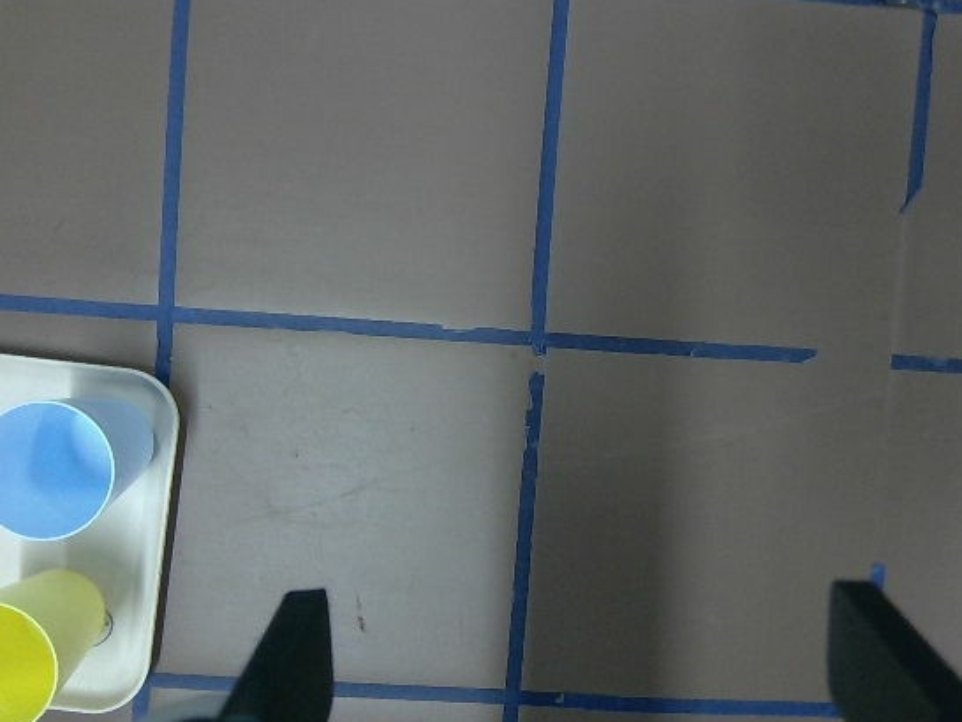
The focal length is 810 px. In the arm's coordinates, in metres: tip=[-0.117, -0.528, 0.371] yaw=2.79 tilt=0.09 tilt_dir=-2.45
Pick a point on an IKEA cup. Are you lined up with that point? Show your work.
IKEA cup: at (55, 460)
Where the gripper would land: (506, 380)
Gap right in the image ≈ -0.262 m
Gap up in the image ≈ -0.034 m
Image right, in the arm's axes = (cos(yaw), sin(yaw)) = (cos(2.79), sin(2.79)) = (-0.939, 0.344)
Image up, in the arm's axes = (-sin(yaw), cos(yaw)) = (-0.344, -0.939)
Move = gap right * image right + gap up * image up = -0.262 * (-0.939, 0.344) + (-0.034) * (-0.344, -0.939) = (0.258, -0.058) m
New position = tip + move = (-0.117, -0.528) + (0.258, -0.058) = (0.141, -0.586) m
Length of the move = sqrt(0.258^2 + (-0.058)^2) = 0.264 m
Lined up (within 0.02 m)? 0.264 >= 0.02, so no
